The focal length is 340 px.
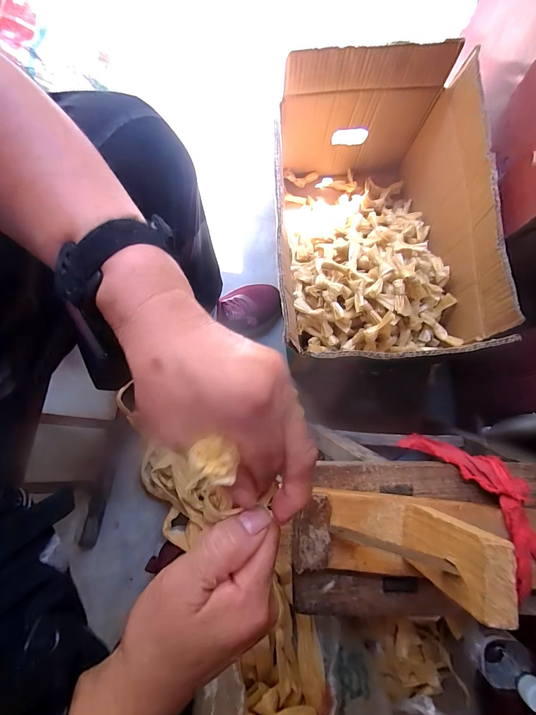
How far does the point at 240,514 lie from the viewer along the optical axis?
18.6 cm

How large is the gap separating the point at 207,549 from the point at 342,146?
2.465ft

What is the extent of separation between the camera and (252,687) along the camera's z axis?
42.8cm

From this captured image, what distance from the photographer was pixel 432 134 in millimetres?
621

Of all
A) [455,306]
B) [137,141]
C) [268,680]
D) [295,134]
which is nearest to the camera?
[137,141]

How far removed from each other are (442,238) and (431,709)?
660 millimetres

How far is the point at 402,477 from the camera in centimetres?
31.2

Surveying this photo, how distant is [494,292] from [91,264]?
0.49 metres

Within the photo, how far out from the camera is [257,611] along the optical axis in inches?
6.56

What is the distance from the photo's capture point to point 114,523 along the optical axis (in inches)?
25.63

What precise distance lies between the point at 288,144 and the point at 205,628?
0.76 m

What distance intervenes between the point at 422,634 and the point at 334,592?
1.150 feet

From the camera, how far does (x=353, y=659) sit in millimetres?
440

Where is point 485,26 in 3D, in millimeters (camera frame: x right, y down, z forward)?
(431, -655, 674)

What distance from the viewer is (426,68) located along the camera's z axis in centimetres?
52.8

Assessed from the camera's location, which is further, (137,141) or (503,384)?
(503,384)

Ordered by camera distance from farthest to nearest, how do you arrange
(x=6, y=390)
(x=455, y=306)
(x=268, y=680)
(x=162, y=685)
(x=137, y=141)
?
(x=455, y=306) → (x=268, y=680) → (x=6, y=390) → (x=137, y=141) → (x=162, y=685)

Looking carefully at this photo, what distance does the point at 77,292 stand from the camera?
7.19 inches

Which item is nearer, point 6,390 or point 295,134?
point 6,390

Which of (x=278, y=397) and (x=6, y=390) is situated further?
(x=6, y=390)

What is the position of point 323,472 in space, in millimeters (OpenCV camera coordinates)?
(51, 105, 311)

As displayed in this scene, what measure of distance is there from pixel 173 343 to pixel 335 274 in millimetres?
405

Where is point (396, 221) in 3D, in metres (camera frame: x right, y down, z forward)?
(0.245, -0.259, 0.647)
